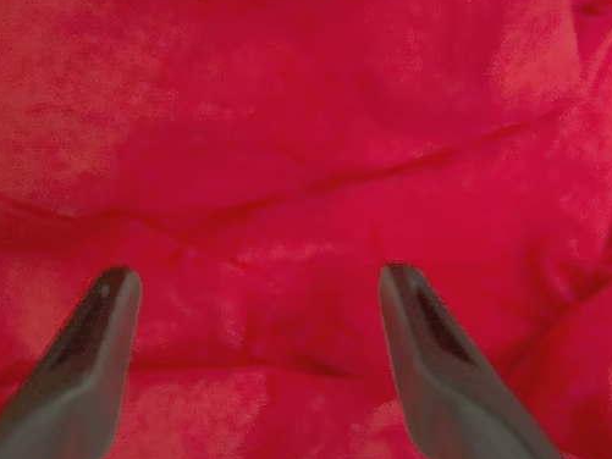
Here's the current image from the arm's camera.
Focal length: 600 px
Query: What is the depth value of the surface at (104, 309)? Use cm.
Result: 9.3 cm.
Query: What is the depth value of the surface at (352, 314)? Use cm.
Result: 13.8 cm.
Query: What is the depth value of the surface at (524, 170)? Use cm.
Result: 13.8 cm.
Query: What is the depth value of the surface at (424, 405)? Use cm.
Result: 8.3 cm.
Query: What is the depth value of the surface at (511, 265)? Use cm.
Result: 14.4 cm.
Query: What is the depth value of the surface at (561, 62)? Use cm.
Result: 12.2 cm.
